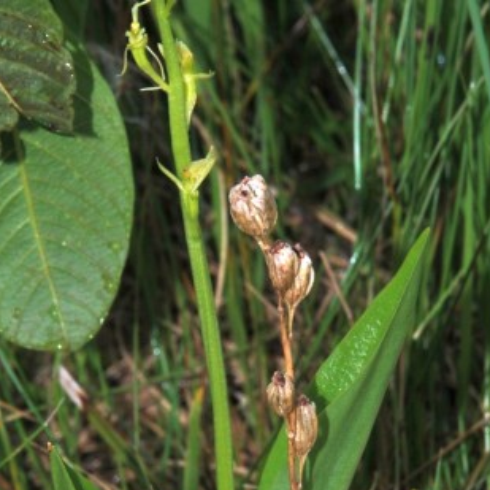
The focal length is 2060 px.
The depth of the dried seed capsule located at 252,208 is 342 millimeters.
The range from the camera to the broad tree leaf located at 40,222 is 424 millimeters.
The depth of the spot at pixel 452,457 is 514 millimeters.
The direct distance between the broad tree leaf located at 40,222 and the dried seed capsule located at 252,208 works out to 91 millimeters.
